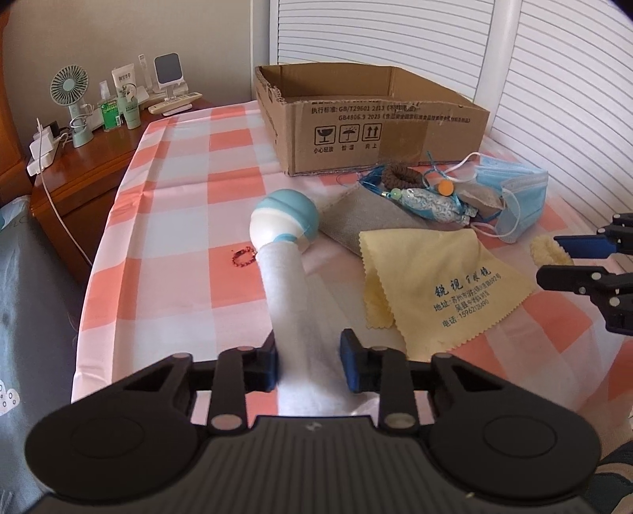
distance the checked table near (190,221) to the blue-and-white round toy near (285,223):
10.4 centimetres.
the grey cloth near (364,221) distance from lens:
22.0 centimetres.
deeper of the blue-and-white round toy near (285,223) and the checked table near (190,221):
The checked table.
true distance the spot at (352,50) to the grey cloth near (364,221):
67.1 centimetres.
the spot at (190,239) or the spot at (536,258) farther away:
The spot at (190,239).
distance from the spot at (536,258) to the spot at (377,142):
18.6 centimetres.
